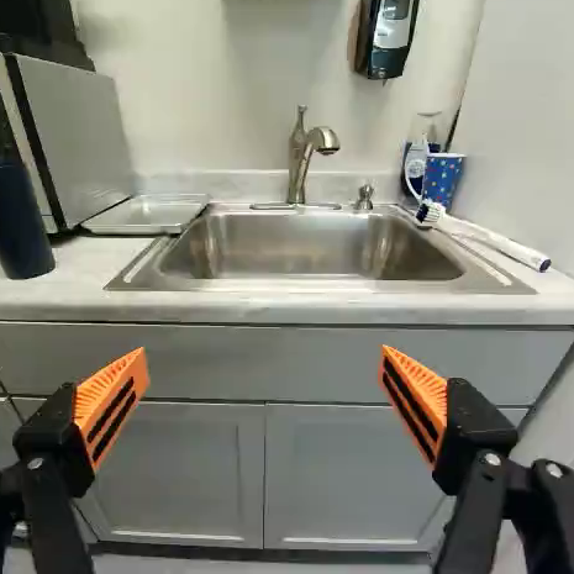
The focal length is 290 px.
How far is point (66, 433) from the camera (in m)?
0.110
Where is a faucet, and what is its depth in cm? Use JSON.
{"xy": [321, 141], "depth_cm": 59.0}
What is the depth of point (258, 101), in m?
0.814
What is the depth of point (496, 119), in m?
0.626
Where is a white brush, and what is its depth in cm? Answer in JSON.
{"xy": [431, 215], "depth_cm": 64.4}
